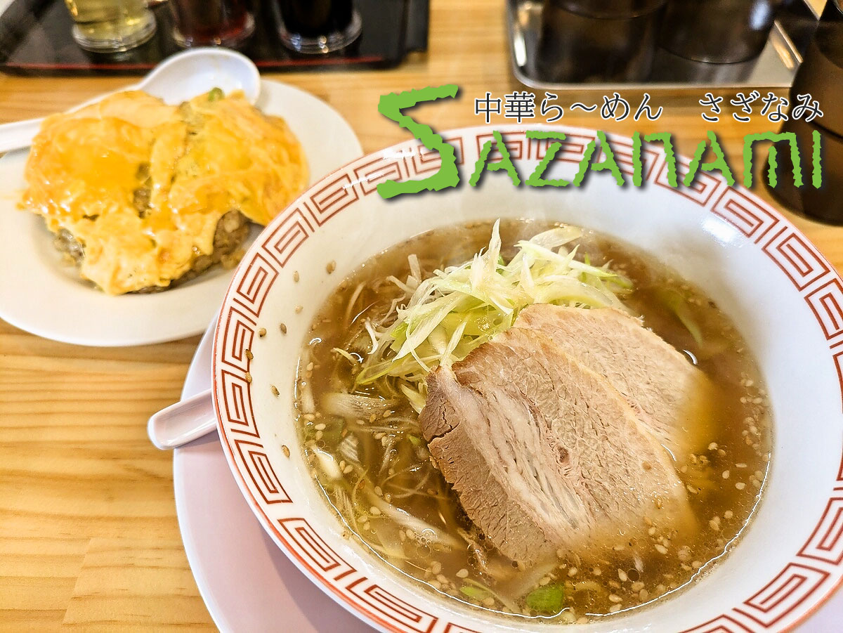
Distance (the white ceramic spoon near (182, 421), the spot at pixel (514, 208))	5.9 in
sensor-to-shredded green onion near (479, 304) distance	11.8 in
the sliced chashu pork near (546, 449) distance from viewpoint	10.3 in
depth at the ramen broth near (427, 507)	10.8 in
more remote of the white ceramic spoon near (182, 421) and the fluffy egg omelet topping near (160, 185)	the fluffy egg omelet topping
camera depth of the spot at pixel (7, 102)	17.8 in
